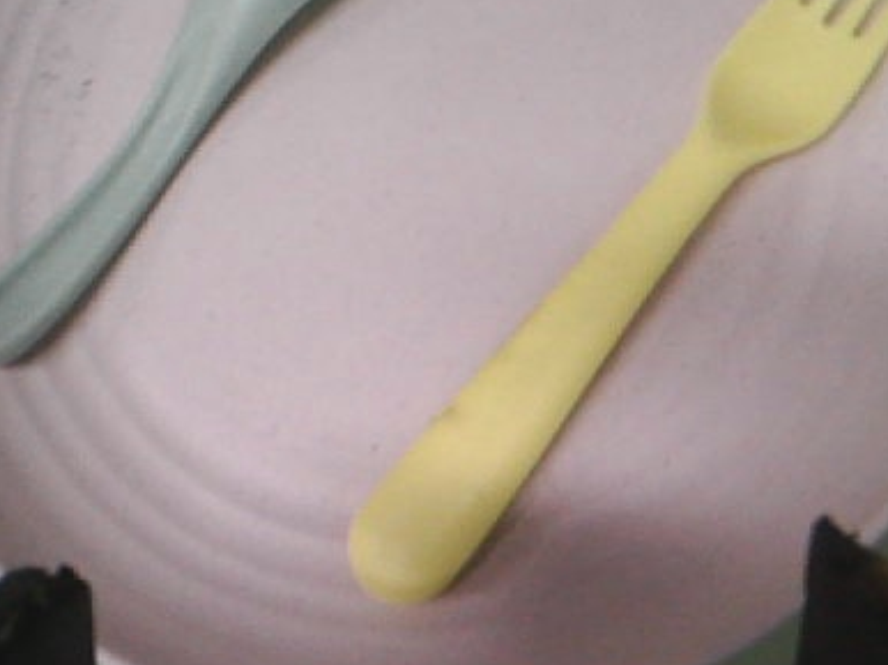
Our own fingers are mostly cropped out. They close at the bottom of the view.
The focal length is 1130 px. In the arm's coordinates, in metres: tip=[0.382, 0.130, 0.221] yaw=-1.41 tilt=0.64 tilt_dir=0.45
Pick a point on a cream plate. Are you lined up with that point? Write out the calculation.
Cream plate: at (410, 173)
Where the gripper would land if it went straight down: (543, 634)
Offset right in the image ~ -0.025 m
Offset up in the image ~ 0.091 m
Image right, in the arm's axes = (cos(yaw), sin(yaw)) = (cos(-1.41), sin(-1.41)) = (0.160, -0.987)
Image up, in the arm's axes = (-sin(yaw), cos(yaw)) = (0.987, 0.160)
Move = offset right * image right + offset up * image up = -0.025 * (0.160, -0.987) + 0.091 * (0.987, 0.160) = (0.086, 0.039) m
Target = tip + move = (0.382, 0.130) + (0.086, 0.039) = (0.468, 0.169) m
Distance to move = sqrt(0.086**2 + 0.039**2) = 0.094 m
Lined up (within 0.02 m)? 0.094 >= 0.02, so no
